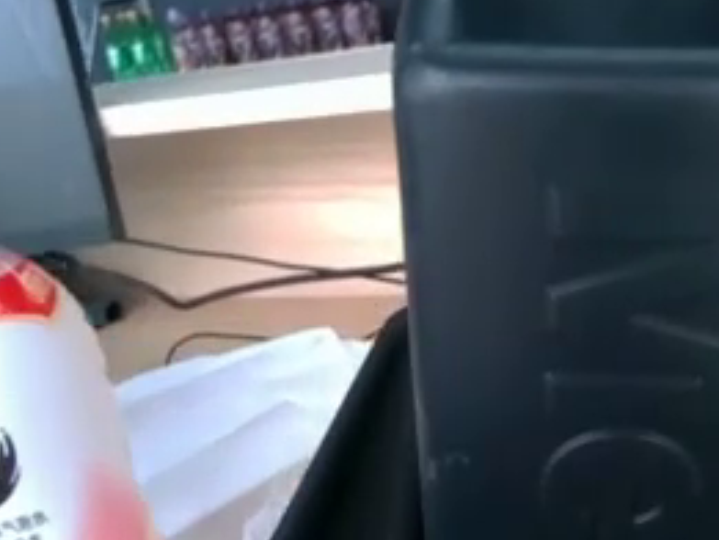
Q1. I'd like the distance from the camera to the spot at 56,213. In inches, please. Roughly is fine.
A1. 24 in

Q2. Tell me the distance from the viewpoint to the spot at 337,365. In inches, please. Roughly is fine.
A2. 16 in

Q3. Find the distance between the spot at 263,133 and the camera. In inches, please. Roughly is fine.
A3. 26 in

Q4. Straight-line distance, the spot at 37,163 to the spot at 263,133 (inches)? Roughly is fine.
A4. 6 in

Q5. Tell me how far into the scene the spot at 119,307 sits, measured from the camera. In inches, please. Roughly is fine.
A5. 31 in

